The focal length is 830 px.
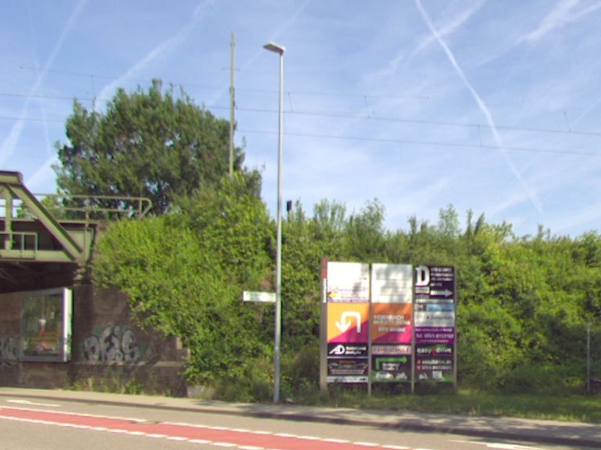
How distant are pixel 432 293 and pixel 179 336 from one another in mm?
9246

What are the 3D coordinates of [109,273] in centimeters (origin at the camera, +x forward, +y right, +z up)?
(3145, -699, -182)

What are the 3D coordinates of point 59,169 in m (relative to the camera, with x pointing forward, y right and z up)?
(52.60, -14.37, 3.12)

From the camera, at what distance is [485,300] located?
30.8m

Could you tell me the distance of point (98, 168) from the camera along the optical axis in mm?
50961

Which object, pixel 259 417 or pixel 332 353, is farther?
pixel 332 353

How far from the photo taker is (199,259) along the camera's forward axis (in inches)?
1261

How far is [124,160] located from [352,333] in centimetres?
2940

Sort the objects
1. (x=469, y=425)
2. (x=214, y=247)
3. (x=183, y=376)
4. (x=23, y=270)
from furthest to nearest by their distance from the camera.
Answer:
(x=23, y=270) → (x=214, y=247) → (x=183, y=376) → (x=469, y=425)

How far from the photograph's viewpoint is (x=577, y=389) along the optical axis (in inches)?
924

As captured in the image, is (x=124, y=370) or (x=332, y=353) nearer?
(x=332, y=353)

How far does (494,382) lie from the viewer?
2437 cm

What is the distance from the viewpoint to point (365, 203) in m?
34.2

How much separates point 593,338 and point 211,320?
13745mm

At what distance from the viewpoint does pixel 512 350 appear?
92.9ft

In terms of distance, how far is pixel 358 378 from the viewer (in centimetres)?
2351

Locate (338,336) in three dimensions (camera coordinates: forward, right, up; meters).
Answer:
(23.66, 1.08, -3.11)

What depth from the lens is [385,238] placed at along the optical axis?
108 feet

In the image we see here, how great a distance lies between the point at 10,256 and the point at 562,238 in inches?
898

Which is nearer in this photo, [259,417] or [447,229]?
[259,417]

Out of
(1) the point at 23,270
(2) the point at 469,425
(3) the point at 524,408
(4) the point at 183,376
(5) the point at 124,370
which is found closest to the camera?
(2) the point at 469,425

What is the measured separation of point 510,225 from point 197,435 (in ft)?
183

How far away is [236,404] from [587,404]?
10364 mm
